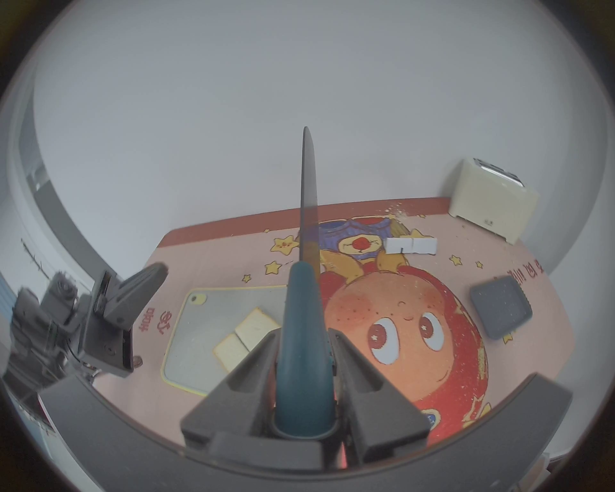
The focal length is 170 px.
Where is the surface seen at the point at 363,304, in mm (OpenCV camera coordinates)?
(94, 99, 262)

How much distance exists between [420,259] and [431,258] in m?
0.027

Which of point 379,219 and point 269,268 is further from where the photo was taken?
point 379,219

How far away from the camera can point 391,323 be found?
0.758 feet

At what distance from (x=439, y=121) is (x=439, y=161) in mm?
119

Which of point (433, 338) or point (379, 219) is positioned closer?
point (433, 338)

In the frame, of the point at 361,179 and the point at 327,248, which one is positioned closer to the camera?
the point at 327,248

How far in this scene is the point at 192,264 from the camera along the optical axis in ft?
1.271

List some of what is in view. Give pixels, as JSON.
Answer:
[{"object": "grey plate", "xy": [500, 307]}]

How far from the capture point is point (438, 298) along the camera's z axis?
0.240 meters

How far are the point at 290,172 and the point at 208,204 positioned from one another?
0.287 m

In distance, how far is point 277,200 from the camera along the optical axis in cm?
48.0

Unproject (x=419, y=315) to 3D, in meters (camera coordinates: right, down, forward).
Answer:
(0.184, 0.114, 0.229)

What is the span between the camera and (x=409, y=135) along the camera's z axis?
33.7 centimetres

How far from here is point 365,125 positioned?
33.3 centimetres

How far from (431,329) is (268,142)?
1.684 ft

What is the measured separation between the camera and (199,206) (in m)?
0.483

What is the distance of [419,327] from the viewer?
0.705 feet
